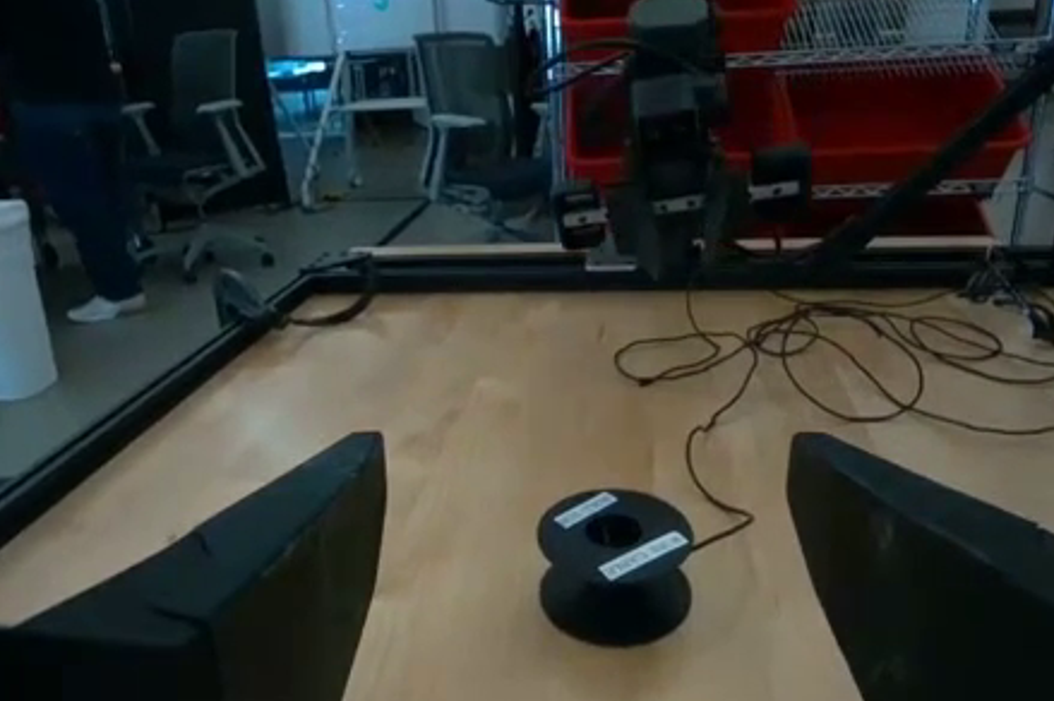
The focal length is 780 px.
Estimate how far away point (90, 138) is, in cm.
295.3
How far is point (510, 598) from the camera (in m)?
0.354
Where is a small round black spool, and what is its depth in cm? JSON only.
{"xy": [623, 613], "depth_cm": 33.2}
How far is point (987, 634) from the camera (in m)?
0.070
